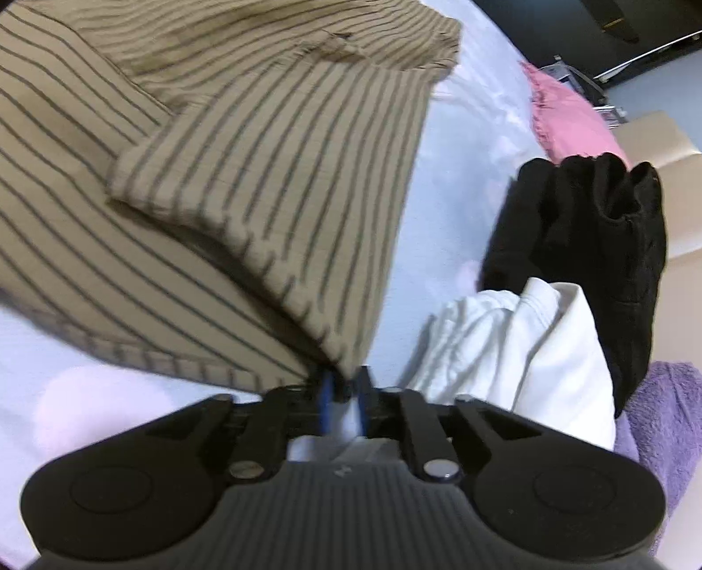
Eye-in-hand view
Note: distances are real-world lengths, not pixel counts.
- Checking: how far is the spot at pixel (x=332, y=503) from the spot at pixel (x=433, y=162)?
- 274 mm
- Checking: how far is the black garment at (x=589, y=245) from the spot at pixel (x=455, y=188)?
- 129 mm
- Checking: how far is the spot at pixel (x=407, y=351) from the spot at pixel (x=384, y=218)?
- 83 mm
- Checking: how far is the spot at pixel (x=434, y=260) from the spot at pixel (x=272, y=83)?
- 164 mm
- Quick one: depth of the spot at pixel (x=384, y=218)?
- 200 mm
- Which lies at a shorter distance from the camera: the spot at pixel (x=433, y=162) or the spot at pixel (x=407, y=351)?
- the spot at pixel (x=407, y=351)
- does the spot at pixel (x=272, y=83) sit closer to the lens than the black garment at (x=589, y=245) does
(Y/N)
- Y
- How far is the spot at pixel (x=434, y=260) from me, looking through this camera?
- 234 mm
